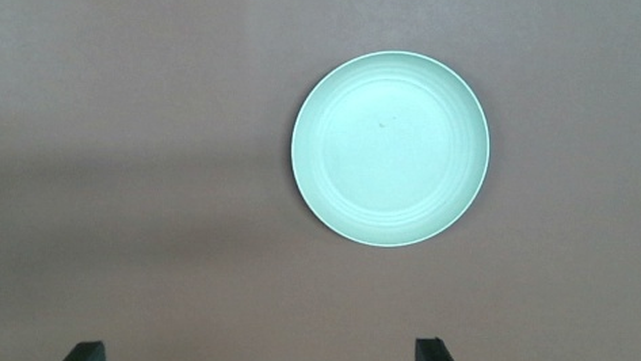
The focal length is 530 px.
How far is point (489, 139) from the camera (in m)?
0.608
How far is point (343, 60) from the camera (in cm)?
60.0
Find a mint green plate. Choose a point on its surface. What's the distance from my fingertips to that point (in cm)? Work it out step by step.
Where the fingertips would meet: at (261, 349), depth ≈ 16.4 cm
Mint green plate: at (390, 149), depth ≈ 60.8 cm
Ahead = object depth - fingertip depth = 60.8 - 16.4 = 44.4 cm
Right of the fingertips ≈ 12.1 cm
Down from the fingertips ≈ -6.9 cm
Distance = √(ahead² + right² + down²) = √(44.4² + 12.1² + (-6.9)²) = 46.5 cm
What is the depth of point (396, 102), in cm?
60.0
